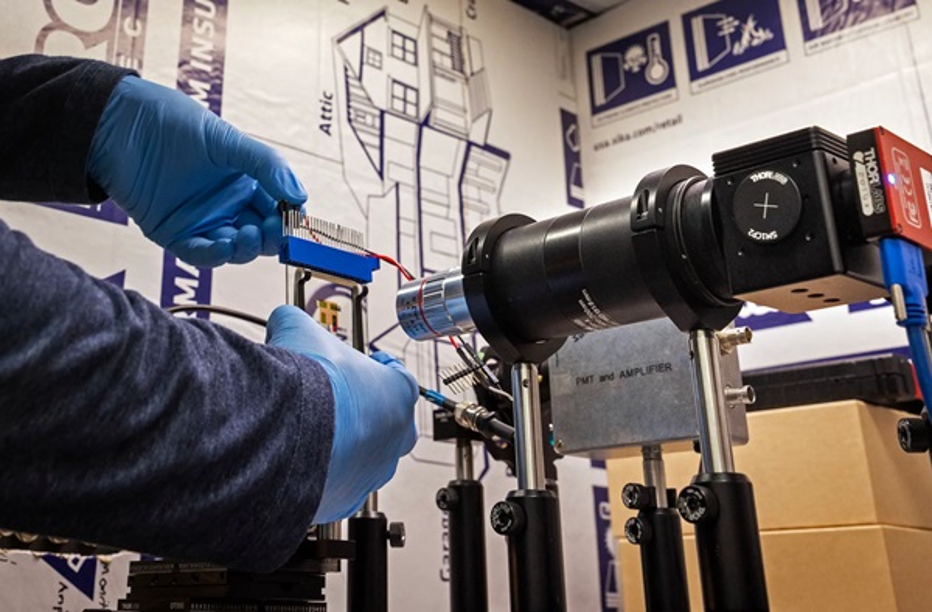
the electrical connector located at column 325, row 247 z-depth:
758 mm
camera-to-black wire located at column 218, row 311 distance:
1000 mm
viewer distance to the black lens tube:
720 mm
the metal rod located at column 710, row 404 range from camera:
670 mm
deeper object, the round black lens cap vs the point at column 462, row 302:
the point at column 462, row 302
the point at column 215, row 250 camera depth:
831 mm
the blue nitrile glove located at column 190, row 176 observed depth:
824 mm
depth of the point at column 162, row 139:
812 mm
